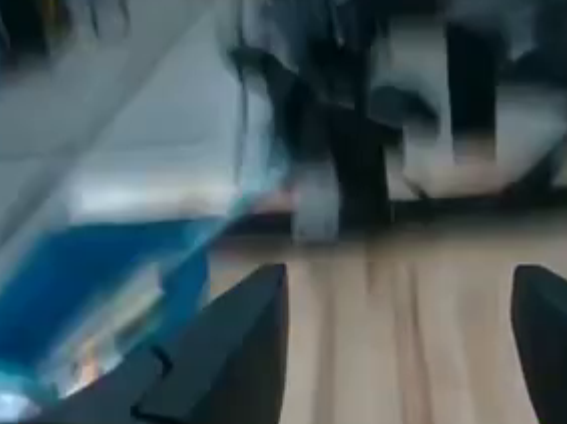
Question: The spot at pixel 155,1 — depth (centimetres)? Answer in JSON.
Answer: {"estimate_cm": 458.1}

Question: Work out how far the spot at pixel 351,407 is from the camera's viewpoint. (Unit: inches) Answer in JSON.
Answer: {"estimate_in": 20.2}

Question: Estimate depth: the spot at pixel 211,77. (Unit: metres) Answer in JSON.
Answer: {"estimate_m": 3.542}

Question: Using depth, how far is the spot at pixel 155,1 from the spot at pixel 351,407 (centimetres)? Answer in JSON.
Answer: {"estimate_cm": 448.8}

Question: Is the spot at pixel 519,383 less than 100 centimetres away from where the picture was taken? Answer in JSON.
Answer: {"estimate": true}

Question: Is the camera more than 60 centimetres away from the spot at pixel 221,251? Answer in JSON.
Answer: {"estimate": true}

